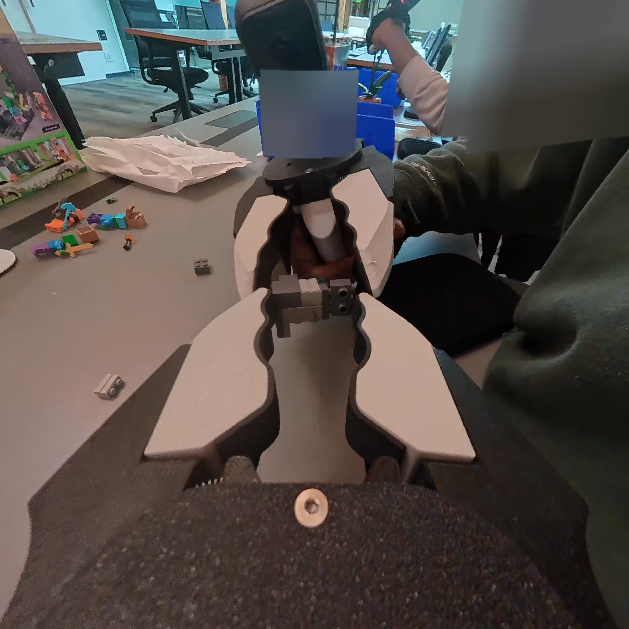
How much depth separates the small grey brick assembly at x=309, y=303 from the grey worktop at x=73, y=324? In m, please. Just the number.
0.130
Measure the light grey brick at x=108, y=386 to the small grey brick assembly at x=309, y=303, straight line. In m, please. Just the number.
0.185
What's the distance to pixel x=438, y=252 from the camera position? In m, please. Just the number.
0.397
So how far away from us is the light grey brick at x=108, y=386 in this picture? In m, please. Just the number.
0.213
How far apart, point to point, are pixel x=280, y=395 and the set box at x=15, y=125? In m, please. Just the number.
0.539
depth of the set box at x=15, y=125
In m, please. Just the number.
0.395
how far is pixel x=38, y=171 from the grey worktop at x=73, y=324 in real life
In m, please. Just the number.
0.335
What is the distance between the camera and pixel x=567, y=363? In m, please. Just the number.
0.168
